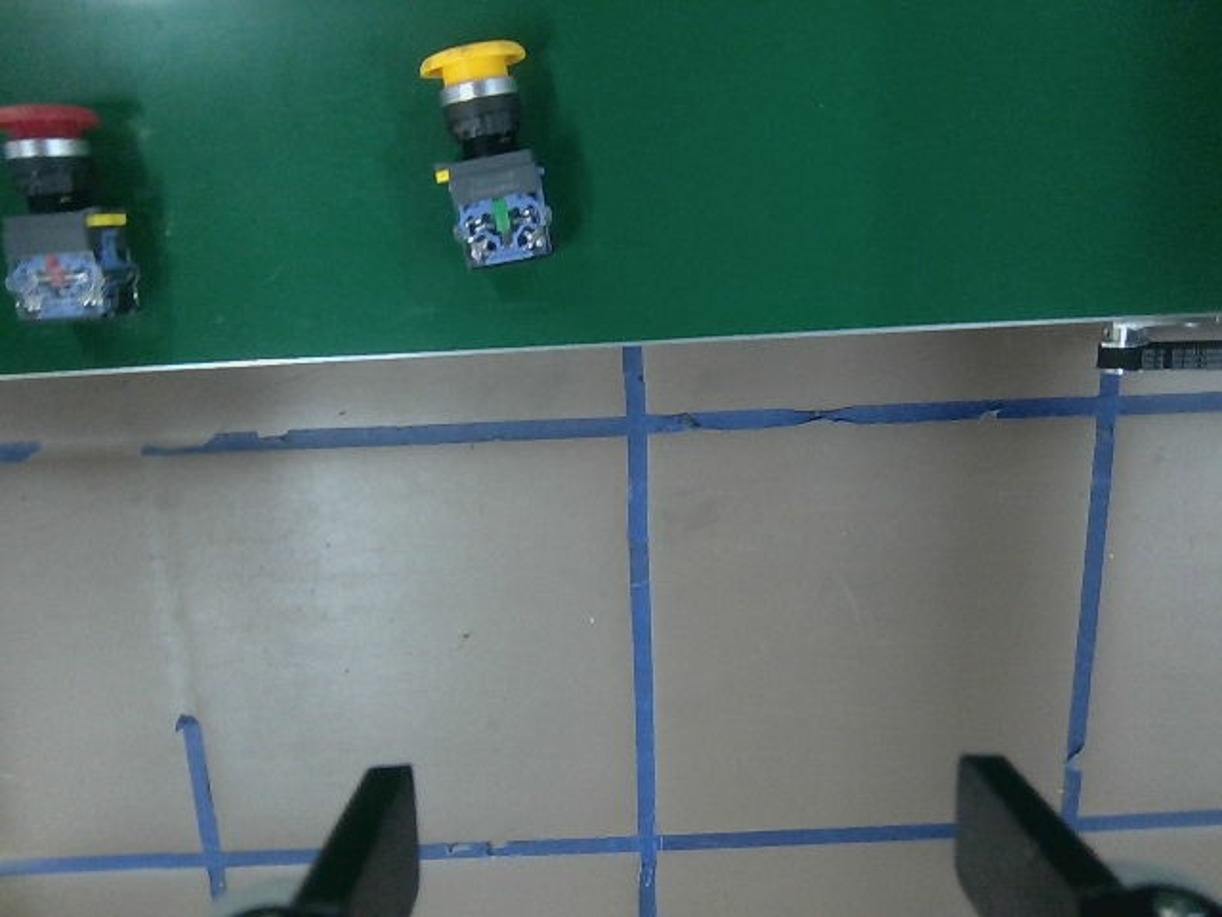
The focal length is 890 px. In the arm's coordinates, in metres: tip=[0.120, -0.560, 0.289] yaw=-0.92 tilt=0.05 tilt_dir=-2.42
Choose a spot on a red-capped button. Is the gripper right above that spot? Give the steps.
Red-capped button: at (27, 123)
Where the gripper would land: (637, 478)
Offset right in the image: about -0.229 m
Offset up in the image: about 0.161 m
Image right, in the arm's axes = (cos(yaw), sin(yaw)) = (cos(-0.92), sin(-0.92)) = (0.606, -0.796)
Image up, in the arm's axes = (-sin(yaw), cos(yaw)) = (0.796, 0.606)
Move = offset right * image right + offset up * image up = -0.229 * (0.606, -0.796) + 0.161 * (0.796, 0.606) = (-0.011, 0.280) m
New position = tip + move = (0.120, -0.560) + (-0.011, 0.280) = (0.109, -0.280) m
Distance to move = sqrt((-0.011)^2 + 0.280^2) = 0.280 m
Lined up (within 0.02 m)? 0.280 >= 0.02, so no
